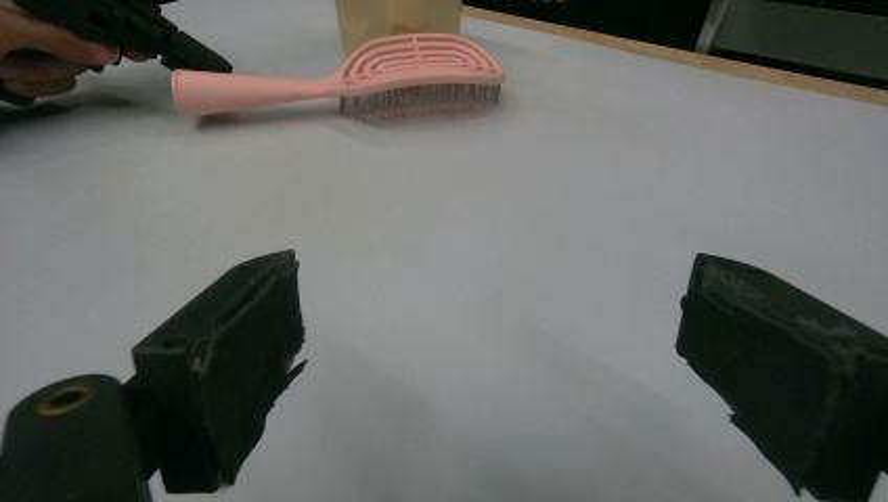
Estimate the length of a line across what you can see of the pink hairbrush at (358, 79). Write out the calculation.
True size ~ 21.4 cm
Edges: (175, 97), (498, 66)
Size in pixels = sqrt((498 - 175)**2 + (97 - 66)**2) = 324 px
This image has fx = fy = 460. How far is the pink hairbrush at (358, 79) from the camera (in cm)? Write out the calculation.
Depth = focal length * true size / size in pixels = 460 * 21.4 / 324 = 30.4 cm
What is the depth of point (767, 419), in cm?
7.2
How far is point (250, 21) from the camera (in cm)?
49.5
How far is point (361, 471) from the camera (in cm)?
14.6
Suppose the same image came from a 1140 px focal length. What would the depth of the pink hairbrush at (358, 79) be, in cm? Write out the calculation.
Depth = focal length * true size / size in pixels = 1140 * 21.4 / 324 = 75.3 cm
